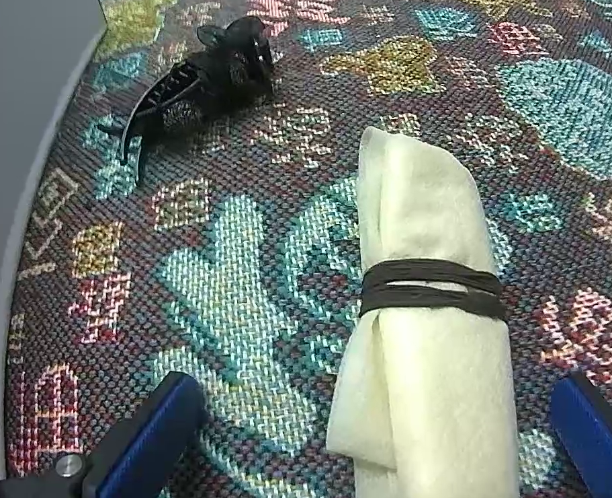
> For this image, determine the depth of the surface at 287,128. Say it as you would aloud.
seventeen centimetres
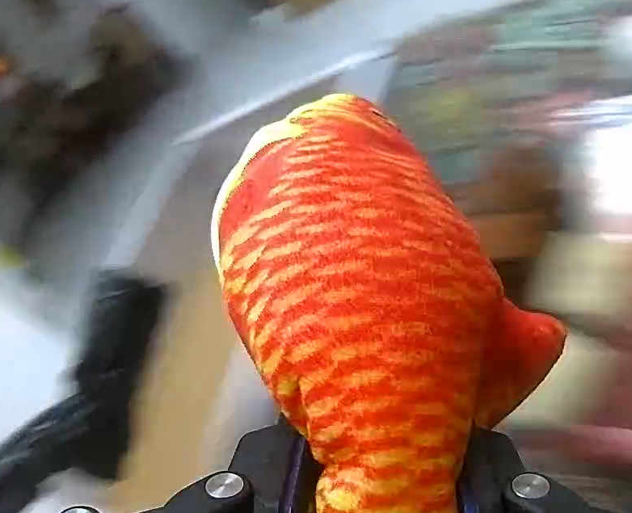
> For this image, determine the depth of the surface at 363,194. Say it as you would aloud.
nine centimetres
